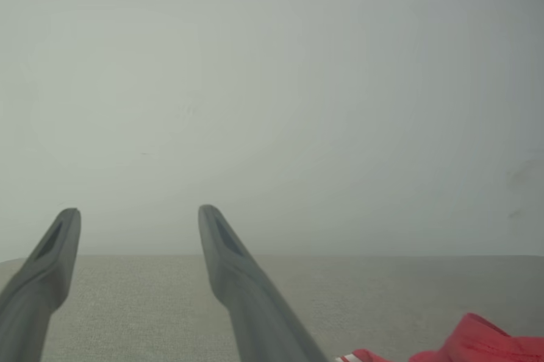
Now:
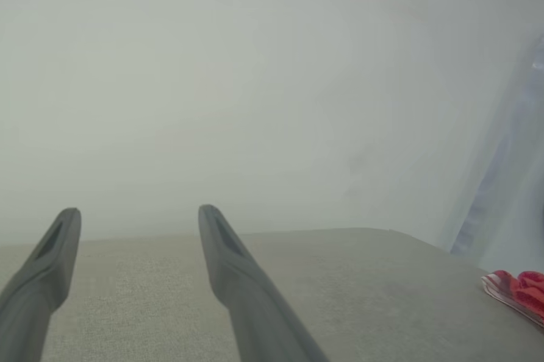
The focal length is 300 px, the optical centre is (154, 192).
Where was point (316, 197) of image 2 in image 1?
[462, 217]
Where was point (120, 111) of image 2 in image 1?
[241, 135]
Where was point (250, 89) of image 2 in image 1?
[378, 104]
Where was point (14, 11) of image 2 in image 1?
[154, 59]
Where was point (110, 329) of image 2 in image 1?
hidden
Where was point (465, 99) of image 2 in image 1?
out of view
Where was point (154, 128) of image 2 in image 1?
[274, 149]
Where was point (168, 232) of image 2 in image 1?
[287, 250]
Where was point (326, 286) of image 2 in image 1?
[481, 311]
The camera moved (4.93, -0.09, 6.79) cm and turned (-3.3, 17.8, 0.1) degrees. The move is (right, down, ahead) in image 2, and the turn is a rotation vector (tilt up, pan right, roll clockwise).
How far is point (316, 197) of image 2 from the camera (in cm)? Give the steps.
In image 1: (462, 217)
Lens distortion: too large to triangulate
Depth by eye ≈ 77.2 cm
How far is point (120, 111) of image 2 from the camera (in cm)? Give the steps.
In image 1: (241, 135)
Lens distortion: small
Corrected for the turn = (241, 135) rotated by (3.3, -17.8, -0.1) degrees = (146, 119)
Parallax in x = 146 - 120 = 26 px
Pixels from centre = 146 - 154 = -8 px
Depth = (focal length · move right - pixels from centre · move ahead) / parallax = (300 · 4.93 - (-8) · 6.79) / 26 = (1479 - (-54.32)) / 26 = 1533.32 / 26 = 59.0 cm
